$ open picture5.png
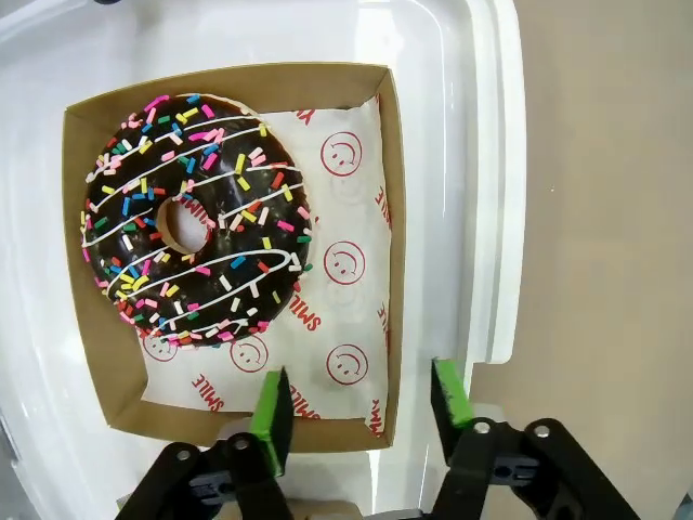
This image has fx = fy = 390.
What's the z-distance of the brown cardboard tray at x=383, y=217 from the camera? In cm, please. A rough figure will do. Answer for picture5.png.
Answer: 16
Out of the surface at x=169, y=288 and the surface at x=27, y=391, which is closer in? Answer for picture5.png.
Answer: surface at x=169, y=288
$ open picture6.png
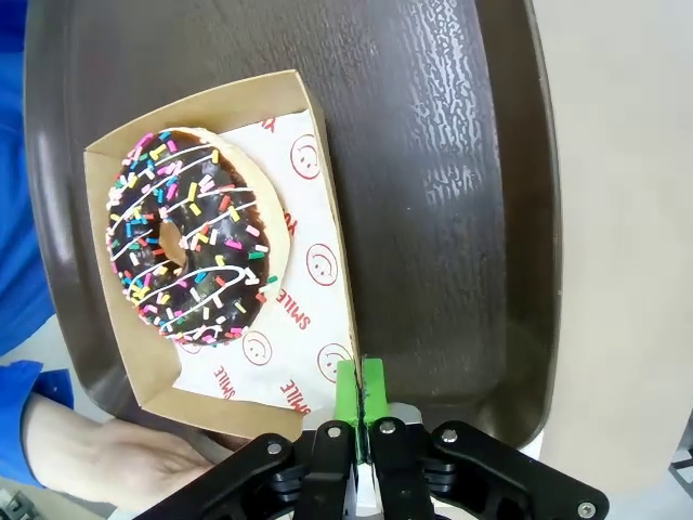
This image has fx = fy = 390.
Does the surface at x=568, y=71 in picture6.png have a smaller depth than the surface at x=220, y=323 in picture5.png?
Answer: No.
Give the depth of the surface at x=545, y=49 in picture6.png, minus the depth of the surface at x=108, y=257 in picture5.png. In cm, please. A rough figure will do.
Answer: 17
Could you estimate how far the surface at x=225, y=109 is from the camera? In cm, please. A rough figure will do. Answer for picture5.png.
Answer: 12
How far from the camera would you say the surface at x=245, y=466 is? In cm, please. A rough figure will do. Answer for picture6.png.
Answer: 9
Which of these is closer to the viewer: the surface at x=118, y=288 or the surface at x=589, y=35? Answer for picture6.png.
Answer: surface at x=118, y=288
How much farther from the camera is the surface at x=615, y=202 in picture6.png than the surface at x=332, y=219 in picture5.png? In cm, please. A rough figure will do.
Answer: 16
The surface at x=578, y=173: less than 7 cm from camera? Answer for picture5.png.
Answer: No.
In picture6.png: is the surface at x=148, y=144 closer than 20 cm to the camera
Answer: Yes.
